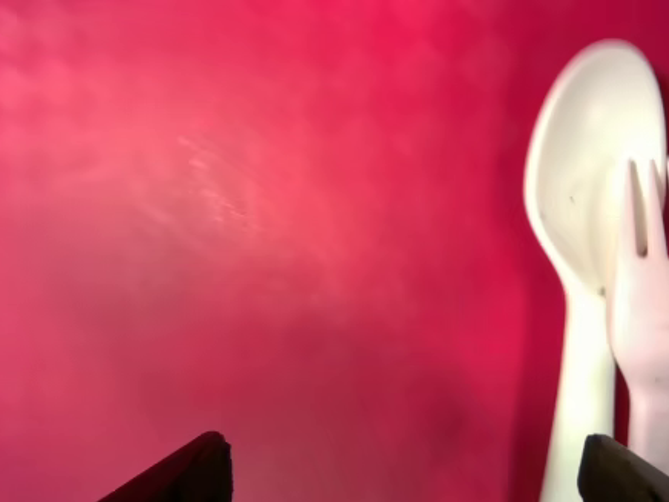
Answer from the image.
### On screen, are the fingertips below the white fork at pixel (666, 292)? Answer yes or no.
Yes.

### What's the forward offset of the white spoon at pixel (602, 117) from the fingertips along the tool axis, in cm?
5.1

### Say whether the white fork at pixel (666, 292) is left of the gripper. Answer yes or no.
No.

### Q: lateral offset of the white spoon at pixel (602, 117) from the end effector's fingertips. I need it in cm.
right: 4.6

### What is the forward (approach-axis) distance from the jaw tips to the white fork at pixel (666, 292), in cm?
3.2

